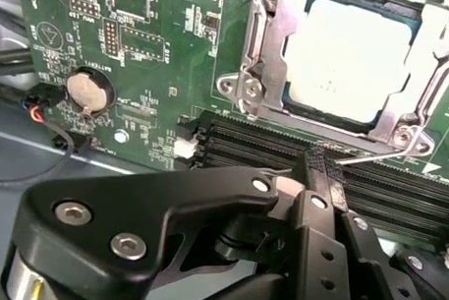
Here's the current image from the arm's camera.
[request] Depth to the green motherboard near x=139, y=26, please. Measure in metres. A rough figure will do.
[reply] ~0.17 metres
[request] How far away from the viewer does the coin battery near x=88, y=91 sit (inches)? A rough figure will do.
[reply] ~7 inches
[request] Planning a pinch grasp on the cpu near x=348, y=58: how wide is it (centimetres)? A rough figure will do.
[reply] ~5 centimetres
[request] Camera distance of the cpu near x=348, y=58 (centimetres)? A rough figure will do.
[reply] ~15 centimetres
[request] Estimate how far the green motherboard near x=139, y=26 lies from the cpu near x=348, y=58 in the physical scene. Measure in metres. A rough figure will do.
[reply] ~0.09 metres
